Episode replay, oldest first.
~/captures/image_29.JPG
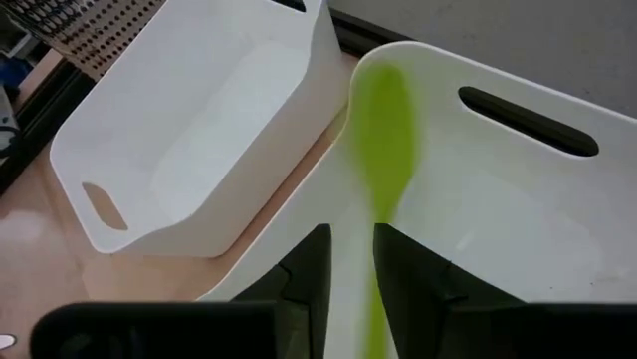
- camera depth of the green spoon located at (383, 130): 172 millimeters
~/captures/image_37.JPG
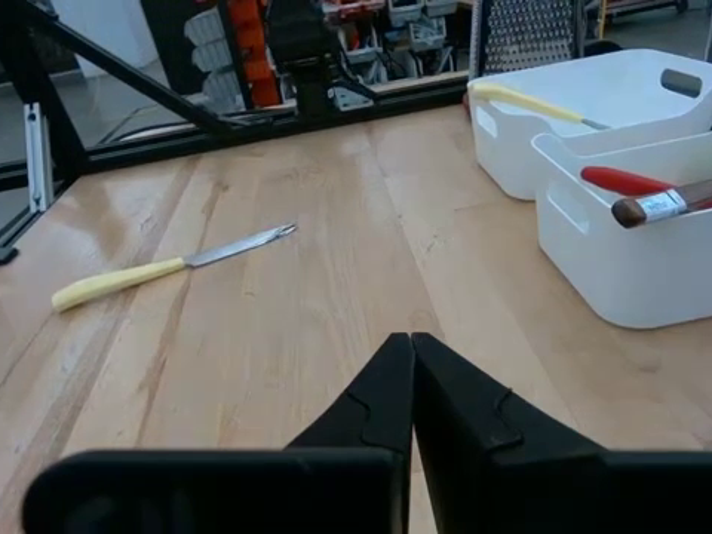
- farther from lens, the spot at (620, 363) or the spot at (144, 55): The spot at (144, 55)
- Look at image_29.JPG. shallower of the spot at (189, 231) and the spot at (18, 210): The spot at (189, 231)
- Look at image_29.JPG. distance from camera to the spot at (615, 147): 109 millimeters
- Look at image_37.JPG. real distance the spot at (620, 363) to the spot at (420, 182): 289 millimeters
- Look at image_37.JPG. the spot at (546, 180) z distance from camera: 318 millimeters
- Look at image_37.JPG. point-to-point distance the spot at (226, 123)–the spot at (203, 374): 473 millimeters
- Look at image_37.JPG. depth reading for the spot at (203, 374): 312 millimeters
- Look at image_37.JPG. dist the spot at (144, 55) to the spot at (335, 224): 4588 millimeters
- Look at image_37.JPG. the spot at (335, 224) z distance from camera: 454 millimeters
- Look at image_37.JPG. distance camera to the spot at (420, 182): 502 millimeters
